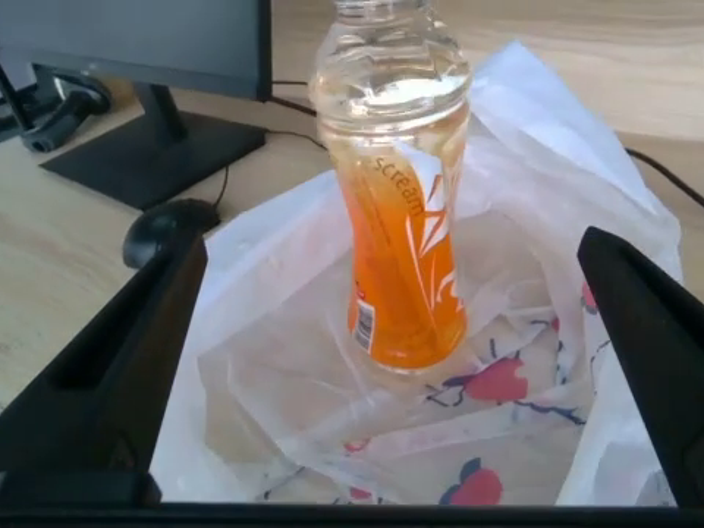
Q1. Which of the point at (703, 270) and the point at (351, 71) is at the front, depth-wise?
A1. point at (351, 71)

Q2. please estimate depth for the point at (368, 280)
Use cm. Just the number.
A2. 22.9

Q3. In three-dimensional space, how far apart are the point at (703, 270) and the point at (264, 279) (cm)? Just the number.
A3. 27.5

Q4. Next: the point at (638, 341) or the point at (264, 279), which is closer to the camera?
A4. point at (638, 341)

